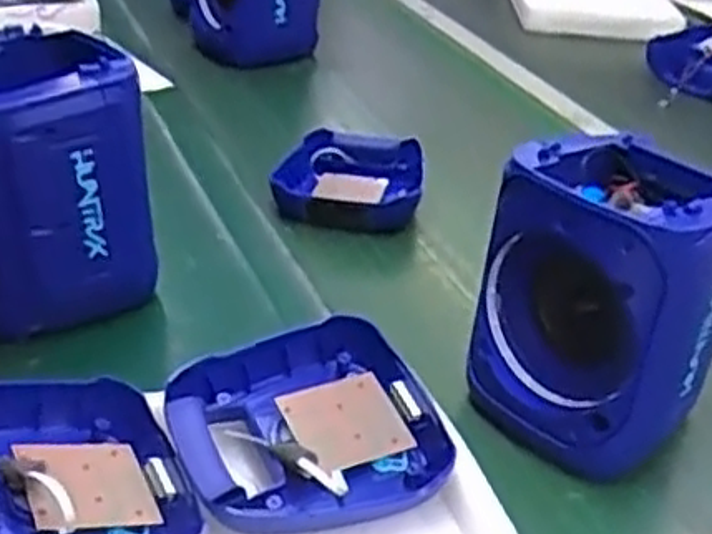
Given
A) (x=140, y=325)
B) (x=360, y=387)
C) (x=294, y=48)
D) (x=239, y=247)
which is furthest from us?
(x=294, y=48)

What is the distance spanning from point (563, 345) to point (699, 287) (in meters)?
0.128

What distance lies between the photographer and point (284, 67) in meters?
1.600

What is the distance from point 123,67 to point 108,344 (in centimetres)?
24.2

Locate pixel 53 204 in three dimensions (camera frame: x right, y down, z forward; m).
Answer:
(-0.239, -0.049, 0.798)

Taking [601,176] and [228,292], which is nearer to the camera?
[601,176]

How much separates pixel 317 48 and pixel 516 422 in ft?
3.204

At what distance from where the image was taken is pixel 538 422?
0.776 meters

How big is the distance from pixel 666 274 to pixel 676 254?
0.015 metres

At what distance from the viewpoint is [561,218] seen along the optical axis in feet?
2.395

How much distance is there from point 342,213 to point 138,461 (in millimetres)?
506

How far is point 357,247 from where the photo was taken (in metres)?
1.107

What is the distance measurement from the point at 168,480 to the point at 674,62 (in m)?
1.401

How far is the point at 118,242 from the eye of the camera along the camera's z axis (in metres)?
0.850

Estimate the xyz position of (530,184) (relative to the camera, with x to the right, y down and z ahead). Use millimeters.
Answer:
(128, -60, 729)

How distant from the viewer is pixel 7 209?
0.800 m

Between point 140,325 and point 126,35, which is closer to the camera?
point 140,325

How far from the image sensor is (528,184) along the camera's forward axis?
0.733 metres

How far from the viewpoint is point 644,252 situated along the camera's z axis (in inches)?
26.92

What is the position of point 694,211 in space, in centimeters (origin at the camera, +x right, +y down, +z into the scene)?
(23.5, -3.8, 68.5)

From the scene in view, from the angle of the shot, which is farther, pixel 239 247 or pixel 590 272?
pixel 239 247

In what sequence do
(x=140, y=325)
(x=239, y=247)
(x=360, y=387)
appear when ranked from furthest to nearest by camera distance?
(x=239, y=247)
(x=140, y=325)
(x=360, y=387)

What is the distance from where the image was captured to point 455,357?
3.444 ft
